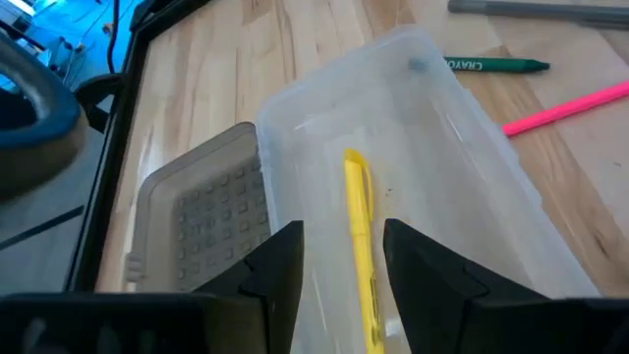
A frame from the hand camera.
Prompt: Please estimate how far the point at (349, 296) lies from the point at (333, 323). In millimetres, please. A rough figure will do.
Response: 17 millimetres or so.

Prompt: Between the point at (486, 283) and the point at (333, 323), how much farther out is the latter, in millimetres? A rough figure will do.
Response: Just about 119 millimetres.

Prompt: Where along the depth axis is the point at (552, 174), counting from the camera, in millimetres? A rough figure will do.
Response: Its depth is about 169 millimetres.

